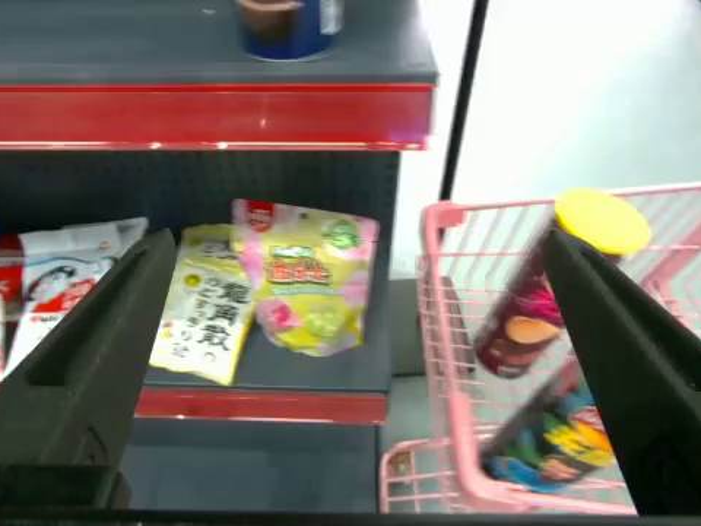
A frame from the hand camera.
[request] Need the farther of the yellow lid at column 603, row 221 and pixel column 654, row 104 from the camera.
[reply] pixel column 654, row 104
[request] Please report the distance between the lens and pixel column 171, row 345.
[reply] approximately 24 inches
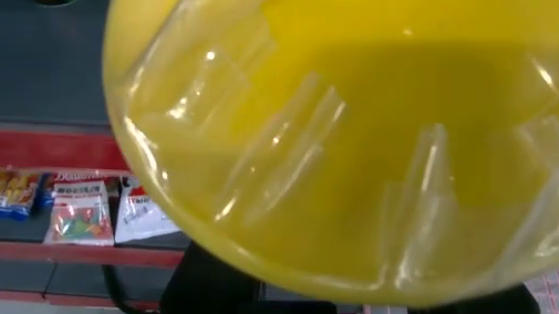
[request] Need the farther of pixel column 82, row 2 and pixel column 33, row 124 from the camera.
[reply] pixel column 82, row 2
[request] Please report the distance between the lens and pixel column 84, row 75.
[reply] approximately 13 inches
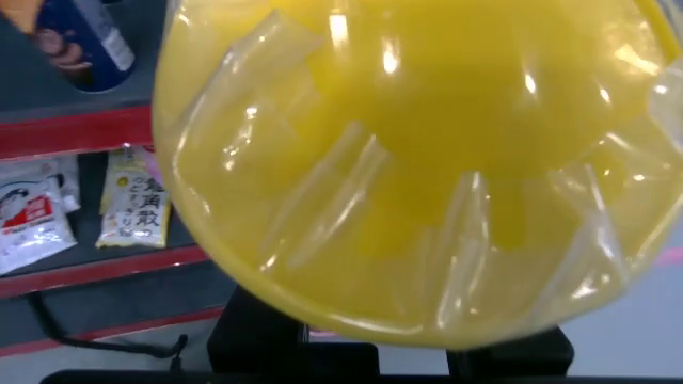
[request] Need the farther of pixel column 62, row 165 and pixel column 116, row 358 from the camera.
[reply] pixel column 116, row 358
[request] Please report the distance between the lens and pixel column 165, row 314.
[reply] approximately 41 inches
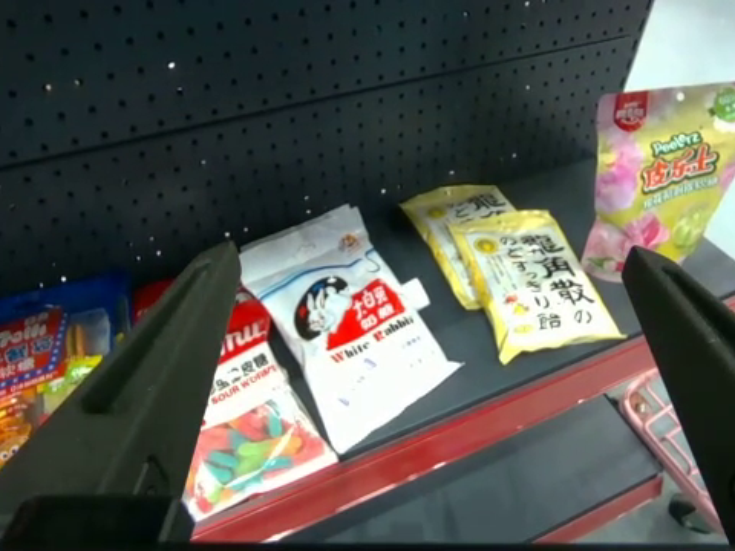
[request] Need the farther of pixel column 576, row 493 and the pink-green pouch at column 665, row 169 from the camera.
[reply] pixel column 576, row 493
[request] Please report the distance between the lens and pixel column 133, row 381.
[reply] approximately 4 inches
